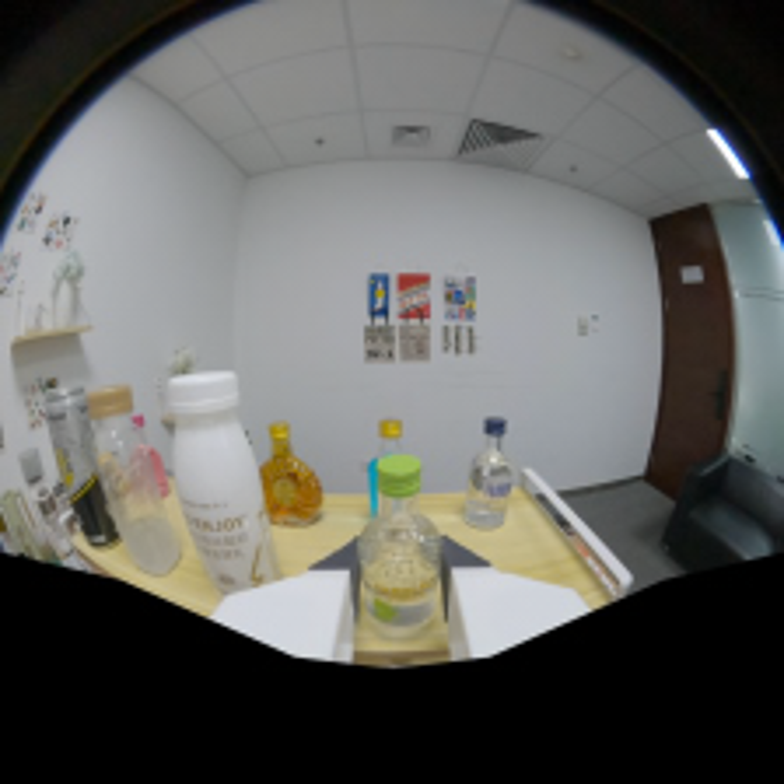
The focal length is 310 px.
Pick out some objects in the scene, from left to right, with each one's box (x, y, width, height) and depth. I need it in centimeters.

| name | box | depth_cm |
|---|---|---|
| white plastic bottle | [168, 371, 108, 224] | 12.8 |
| clear bottle tan cap | [168, 371, 70, 42] | 12.9 |
| bottle with yellow cap | [259, 420, 63, 105] | 24.7 |
| bottle with yellow cap | [357, 455, 84, 182] | 10.4 |
| bottle with yellow cap | [368, 420, 34, 98] | 23.9 |
| red poster | [396, 273, 34, 49] | 186.1 |
| clear bottle blue cap | [483, 416, 25, 22] | 23.9 |

